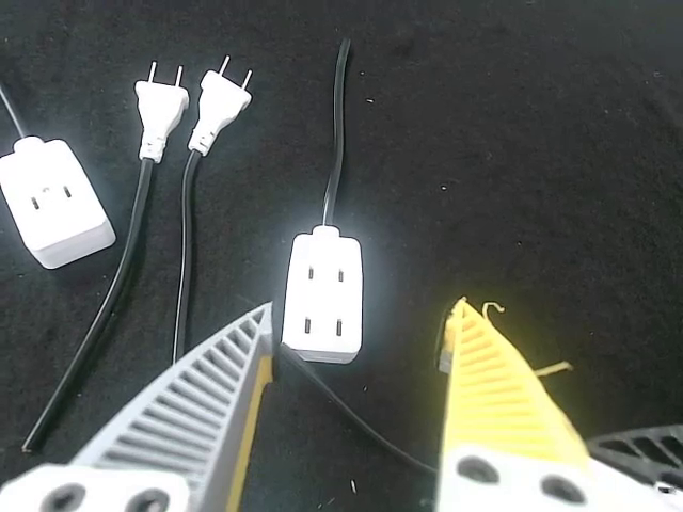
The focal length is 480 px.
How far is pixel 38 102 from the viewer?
0.765ft

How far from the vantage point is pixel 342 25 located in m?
0.31

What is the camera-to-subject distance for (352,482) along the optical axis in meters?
0.18

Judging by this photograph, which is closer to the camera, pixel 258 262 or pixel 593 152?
pixel 258 262

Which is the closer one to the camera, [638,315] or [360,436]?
[360,436]

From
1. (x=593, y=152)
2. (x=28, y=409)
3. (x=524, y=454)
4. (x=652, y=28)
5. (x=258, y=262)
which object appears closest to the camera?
(x=524, y=454)

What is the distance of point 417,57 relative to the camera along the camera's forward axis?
1.001ft

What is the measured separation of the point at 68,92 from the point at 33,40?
1.80 inches

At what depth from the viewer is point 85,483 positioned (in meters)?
0.07

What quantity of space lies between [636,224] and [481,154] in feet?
0.29

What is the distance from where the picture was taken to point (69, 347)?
188 millimetres

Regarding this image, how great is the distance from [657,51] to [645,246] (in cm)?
17.5

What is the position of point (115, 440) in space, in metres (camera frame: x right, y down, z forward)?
(-0.037, 0.033, 0.084)

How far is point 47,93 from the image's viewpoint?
0.780 feet

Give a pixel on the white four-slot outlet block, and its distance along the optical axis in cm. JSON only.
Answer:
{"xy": [326, 293], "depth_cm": 18.9}

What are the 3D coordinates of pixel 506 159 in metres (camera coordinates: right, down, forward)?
(0.098, -0.050, 0.270)

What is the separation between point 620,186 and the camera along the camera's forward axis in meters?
0.27

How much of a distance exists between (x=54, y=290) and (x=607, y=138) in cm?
30.0
